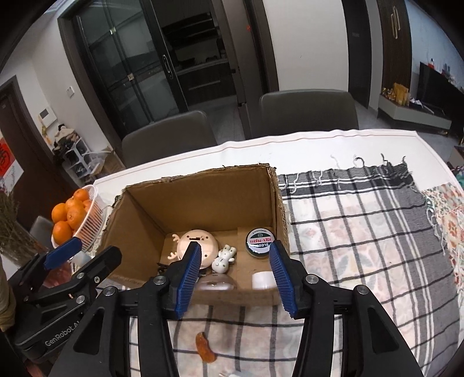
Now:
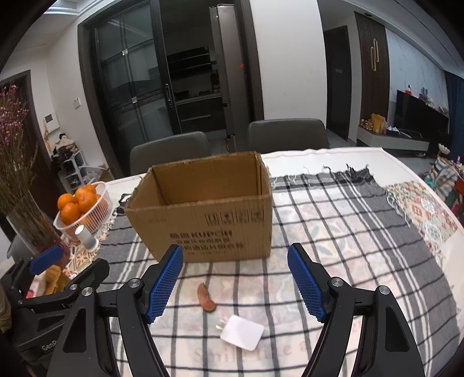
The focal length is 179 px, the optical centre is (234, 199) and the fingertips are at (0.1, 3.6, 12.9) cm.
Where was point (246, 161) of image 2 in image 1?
[254, 176]
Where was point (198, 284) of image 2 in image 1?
[197, 330]
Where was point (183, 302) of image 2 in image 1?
[181, 347]
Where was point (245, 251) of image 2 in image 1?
[253, 296]
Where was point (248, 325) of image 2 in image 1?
out of view
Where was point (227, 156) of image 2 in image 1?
[226, 169]
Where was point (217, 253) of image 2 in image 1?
[219, 295]
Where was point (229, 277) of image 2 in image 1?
[231, 326]
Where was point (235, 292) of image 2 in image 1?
[237, 343]
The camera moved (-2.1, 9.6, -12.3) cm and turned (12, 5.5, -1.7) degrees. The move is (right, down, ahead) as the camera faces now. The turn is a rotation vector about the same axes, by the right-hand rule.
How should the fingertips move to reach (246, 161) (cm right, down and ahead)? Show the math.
In image 1: (254, 176)
Lens distortion: small
Without the rotation = (254, 176) rotated by (-12, -5.5, 1.7) degrees = (237, 214)
Shift in y = 214 - 161 = 53 px
Pixels from centre = 214 - 199 = 15 px
Depth = (focal length * move down - pixels from centre * move ahead) / shift = (179 * 9.6 - 15 * (-12.3)) / 53 = (1718.4 - (-184.5)) / 53 = 1902.9 / 53 = 35.9 cm
Right of the camera: about 2.5 cm
Down from the camera: about -7.9 cm
From the fingertips = (right, down, depth) - fingertips = (2.5, -7.9, 35.9) - (0.1, 3.6, 12.9) = (2.4, -11.5, 23.0) cm
Between the fingers? no
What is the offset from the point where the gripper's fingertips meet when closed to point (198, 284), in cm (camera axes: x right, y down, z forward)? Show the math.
In image 1: (197, 330)
Lens distortion: too large to triangulate
Depth by eye: about 29.6 cm
Right of the camera: about -6.6 cm
Down from the camera: about 15.4 cm
From the fingertips = (right, down, depth) - fingertips = (-6.6, 15.4, 29.6) - (0.1, 3.6, 12.9) = (-6.7, 11.8, 16.7) cm
Between the fingers? no
